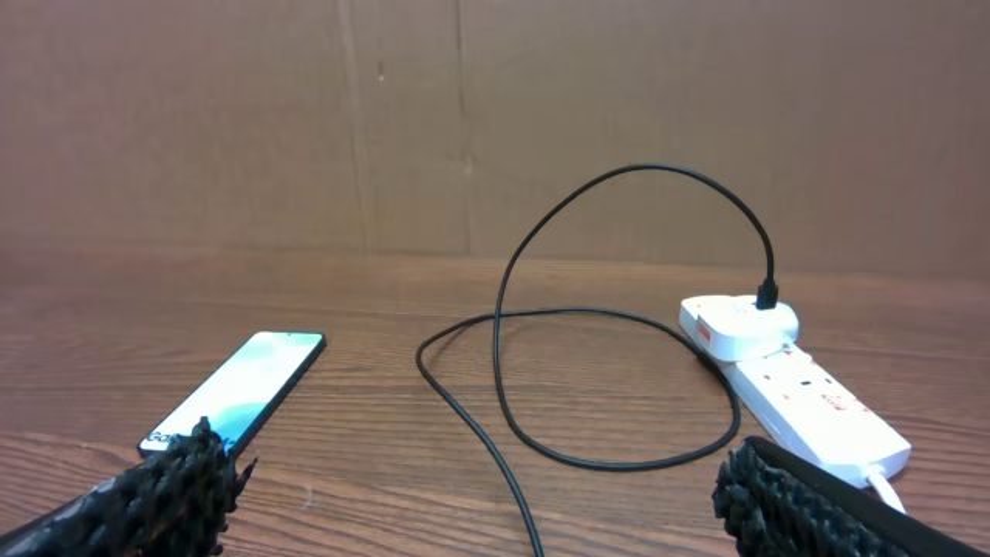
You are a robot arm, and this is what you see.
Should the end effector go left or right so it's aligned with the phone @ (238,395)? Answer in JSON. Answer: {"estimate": "left"}
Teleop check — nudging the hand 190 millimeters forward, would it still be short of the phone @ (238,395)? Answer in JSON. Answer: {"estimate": true}
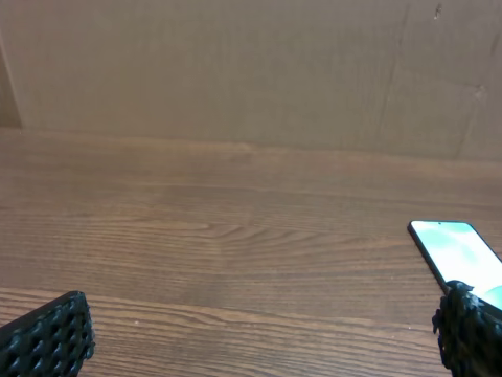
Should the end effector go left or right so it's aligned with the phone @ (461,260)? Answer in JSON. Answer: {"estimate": "right"}
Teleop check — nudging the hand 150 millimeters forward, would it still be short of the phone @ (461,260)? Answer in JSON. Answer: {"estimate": true}
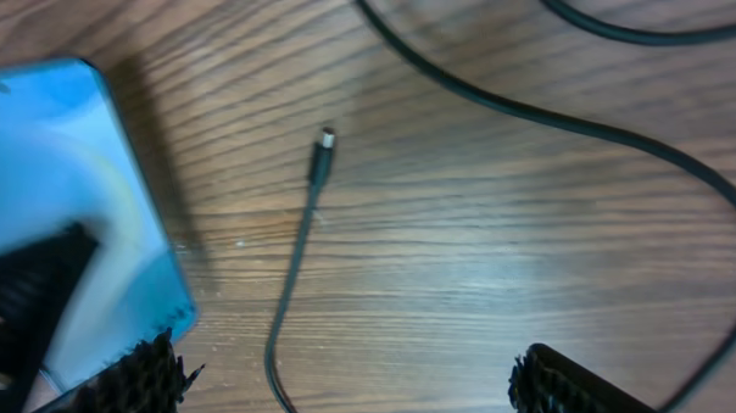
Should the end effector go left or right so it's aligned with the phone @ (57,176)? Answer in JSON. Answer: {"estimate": "left"}
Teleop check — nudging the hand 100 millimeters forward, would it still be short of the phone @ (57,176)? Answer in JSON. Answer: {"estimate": false}
